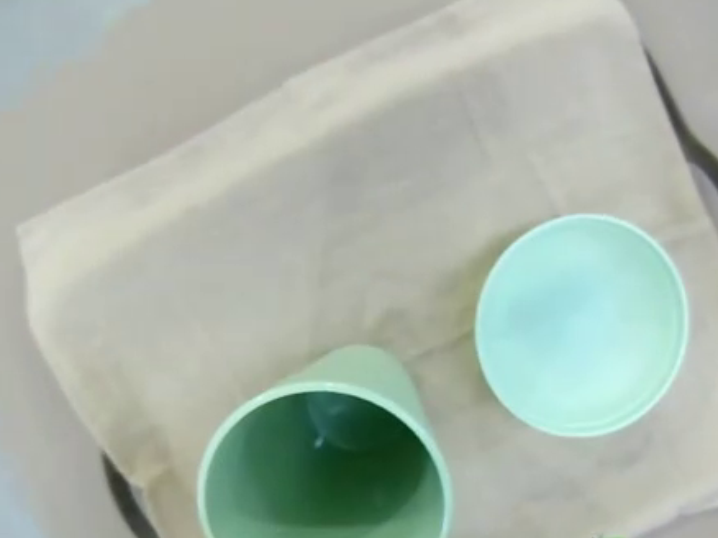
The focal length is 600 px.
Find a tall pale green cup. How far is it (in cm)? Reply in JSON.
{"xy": [325, 487], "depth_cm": 30.2}
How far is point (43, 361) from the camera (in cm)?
35.8
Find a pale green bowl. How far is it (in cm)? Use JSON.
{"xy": [581, 335], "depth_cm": 31.3}
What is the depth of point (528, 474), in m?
0.353
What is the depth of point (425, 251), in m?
0.337
